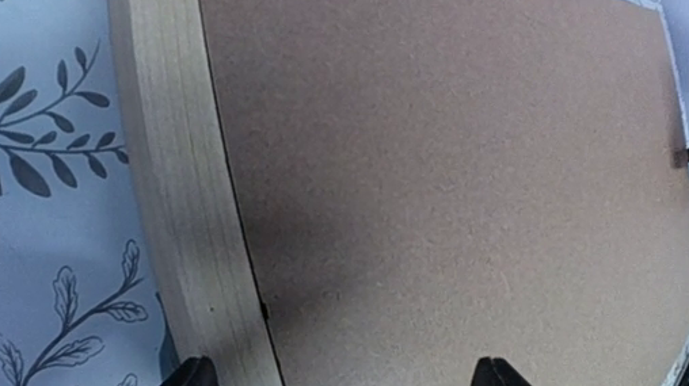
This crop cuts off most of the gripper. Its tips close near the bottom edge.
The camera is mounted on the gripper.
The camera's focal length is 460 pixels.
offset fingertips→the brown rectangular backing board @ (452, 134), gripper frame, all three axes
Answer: right 3.7cm, up 2.3cm, forward 8.4cm
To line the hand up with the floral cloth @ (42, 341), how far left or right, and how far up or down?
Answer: left 7.6cm, up 0.3cm
